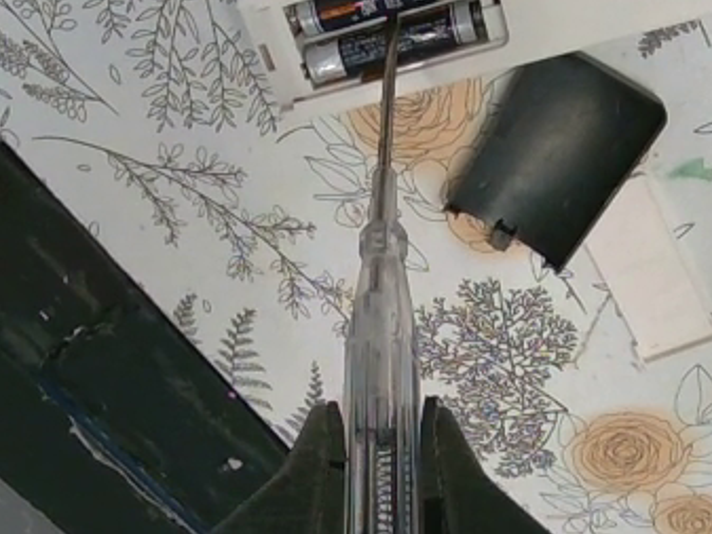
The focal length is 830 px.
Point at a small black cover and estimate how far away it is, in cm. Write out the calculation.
Location: (573, 127)
Edges: (492, 242), (610, 71)
Size in the image = √((610 − 492)² + (242 − 71)²) = 208 px
Actual size ≈ 5.9 cm
Depth = focal length × actual size / size in the image = 830 × 5.9 / 208 = 23.5 cm
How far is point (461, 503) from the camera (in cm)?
9.7
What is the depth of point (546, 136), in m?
0.219
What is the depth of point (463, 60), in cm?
19.8
